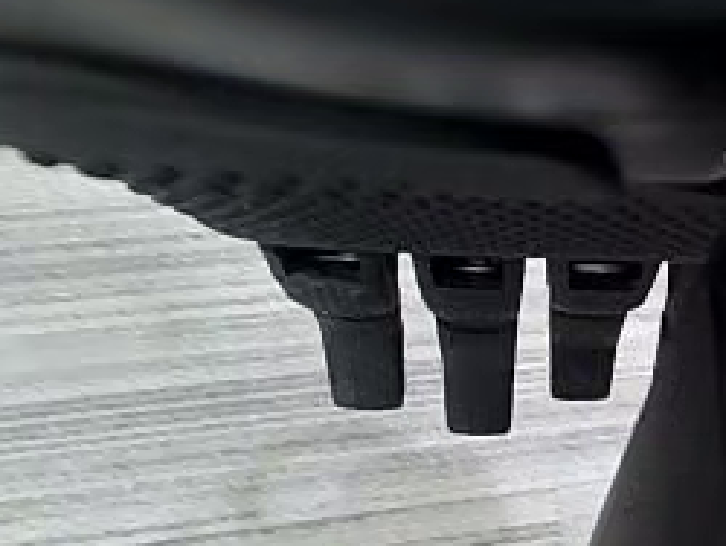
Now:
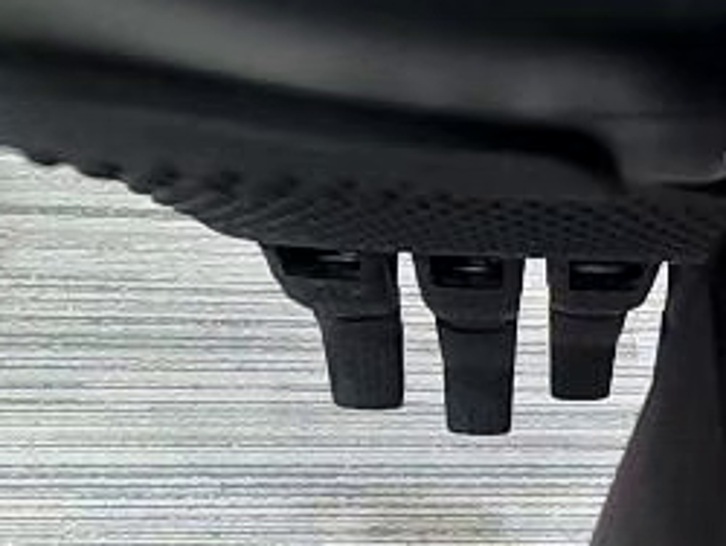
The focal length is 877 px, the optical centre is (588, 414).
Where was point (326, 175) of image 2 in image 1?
on the gripper
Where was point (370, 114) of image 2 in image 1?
on the gripper
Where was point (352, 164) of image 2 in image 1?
on the gripper
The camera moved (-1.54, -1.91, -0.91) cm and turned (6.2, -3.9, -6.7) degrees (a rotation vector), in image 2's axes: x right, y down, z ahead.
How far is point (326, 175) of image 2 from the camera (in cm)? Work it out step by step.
In image 1: it moves with the camera, so can't triangulate
Depth by eye ≈ 7.2 cm
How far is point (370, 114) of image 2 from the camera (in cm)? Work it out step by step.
In image 1: it moves with the camera, so can't triangulate
Depth by eye ≈ 6.2 cm
